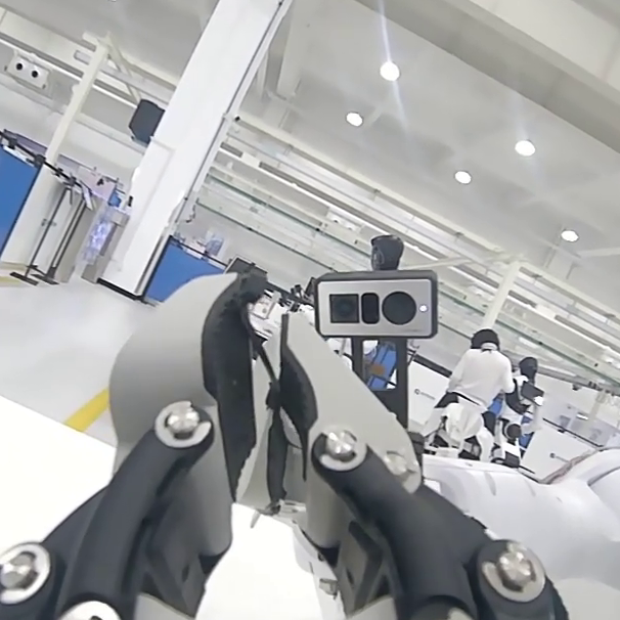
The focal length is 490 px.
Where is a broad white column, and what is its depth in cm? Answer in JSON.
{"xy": [235, 41], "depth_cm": 398.0}
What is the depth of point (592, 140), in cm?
445.7
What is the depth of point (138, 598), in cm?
6.8
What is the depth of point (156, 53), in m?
5.291
